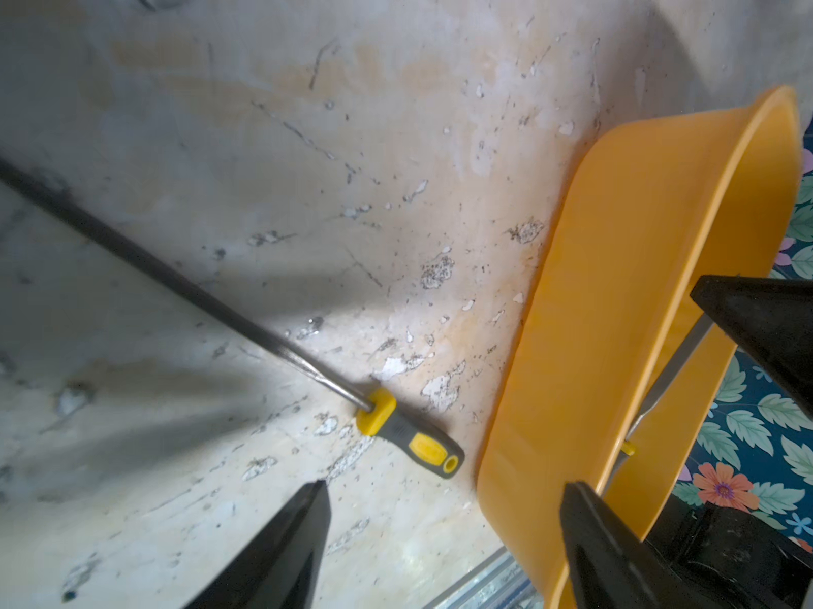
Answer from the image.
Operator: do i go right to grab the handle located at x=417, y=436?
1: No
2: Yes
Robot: 1: No
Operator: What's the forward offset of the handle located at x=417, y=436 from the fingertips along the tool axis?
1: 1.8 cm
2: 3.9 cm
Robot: 2: 3.9 cm
